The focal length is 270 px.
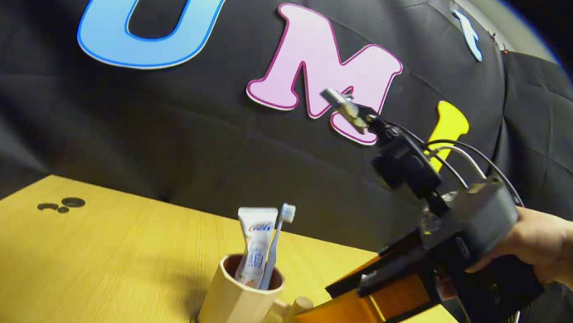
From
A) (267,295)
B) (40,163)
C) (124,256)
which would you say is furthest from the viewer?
(40,163)

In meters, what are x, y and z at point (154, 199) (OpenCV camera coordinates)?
(-0.321, 0.099, 0.583)

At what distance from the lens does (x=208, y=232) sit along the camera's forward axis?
534mm

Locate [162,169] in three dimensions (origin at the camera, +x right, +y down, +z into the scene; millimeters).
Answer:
(-282, 14, 565)

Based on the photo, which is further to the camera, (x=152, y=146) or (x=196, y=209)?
(x=196, y=209)

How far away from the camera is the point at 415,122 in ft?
2.340

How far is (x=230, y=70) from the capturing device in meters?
0.533

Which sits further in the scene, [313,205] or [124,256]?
[313,205]

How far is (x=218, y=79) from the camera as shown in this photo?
0.531m

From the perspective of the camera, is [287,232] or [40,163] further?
[287,232]

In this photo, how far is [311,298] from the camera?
414 mm

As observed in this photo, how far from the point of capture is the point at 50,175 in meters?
0.465

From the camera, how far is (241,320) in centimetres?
23.4

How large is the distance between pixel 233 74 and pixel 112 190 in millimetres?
424

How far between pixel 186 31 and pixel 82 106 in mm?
293

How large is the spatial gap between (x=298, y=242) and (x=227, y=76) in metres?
0.488

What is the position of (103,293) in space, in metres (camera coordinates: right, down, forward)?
(-0.217, 0.176, 0.225)

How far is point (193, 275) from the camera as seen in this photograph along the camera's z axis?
0.355 m

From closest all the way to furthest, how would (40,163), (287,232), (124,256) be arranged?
1. (124,256)
2. (40,163)
3. (287,232)

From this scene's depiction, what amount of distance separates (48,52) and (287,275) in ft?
2.514

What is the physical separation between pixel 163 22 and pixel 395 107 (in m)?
0.598

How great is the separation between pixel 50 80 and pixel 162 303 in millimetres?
583

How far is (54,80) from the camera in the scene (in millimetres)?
403
